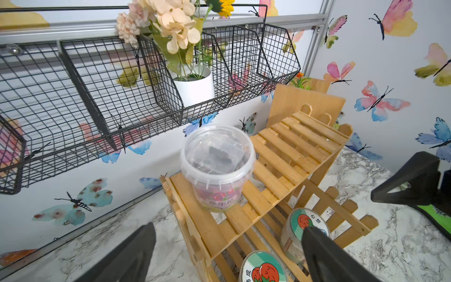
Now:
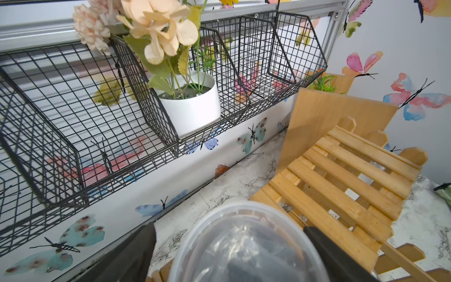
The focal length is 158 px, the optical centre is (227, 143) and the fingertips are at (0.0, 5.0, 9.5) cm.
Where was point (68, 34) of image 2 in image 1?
[110, 30]
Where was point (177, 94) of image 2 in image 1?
[184, 79]
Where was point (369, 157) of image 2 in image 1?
[316, 130]
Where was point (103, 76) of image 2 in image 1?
[129, 63]
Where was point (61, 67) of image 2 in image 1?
[102, 53]
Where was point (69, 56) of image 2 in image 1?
[108, 46]
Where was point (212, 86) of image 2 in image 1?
[208, 75]
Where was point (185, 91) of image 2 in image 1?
[188, 79]
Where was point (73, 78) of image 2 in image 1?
[108, 62]
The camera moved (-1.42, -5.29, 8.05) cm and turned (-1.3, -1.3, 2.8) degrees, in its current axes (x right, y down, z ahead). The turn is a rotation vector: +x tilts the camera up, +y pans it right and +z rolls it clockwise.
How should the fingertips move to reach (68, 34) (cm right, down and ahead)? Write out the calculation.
Match in image 1: (110, 30)
Lens distortion: small
Without the rotation = (110, 30) rotated by (1.3, 1.3, -2.8) degrees = (108, 32)
Shift in x = 108 - 68 = 40 px
Pixels from centre = 108 - 227 = -119 px
Depth = (focal length × move right - pixels from centre × move ahead) / shift = (158 × (-1.42) - (-119) × 8.05) / 40 = (-224.36 - (-957.95)) / 40 = 733.59 / 40 = 18.3 cm
Right of the camera ≈ -18.5 cm
Down from the camera ≈ -11.9 cm
From the fingertips = (right, down, depth) - fingertips = (-18.5, -11.9, 18.3) - (0.0, 5.0, 9.5) = (-18.5, -16.9, 8.8) cm
Between the fingers? no
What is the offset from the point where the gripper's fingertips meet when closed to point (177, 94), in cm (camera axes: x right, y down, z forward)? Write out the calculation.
Match in image 1: (184, 79)
Lens distortion: small, but non-square pixels can throw off triangulation
Estimated depth ≈ 19.6 cm
Right of the camera ≈ -6.2 cm
Down from the camera ≈ -5.7 cm
From the fingertips = (right, down, depth) - fingertips = (-6.2, -5.7, 19.6) - (0.0, 5.0, 9.5) = (-6.2, -10.7, 10.1) cm
Between the fingers? no
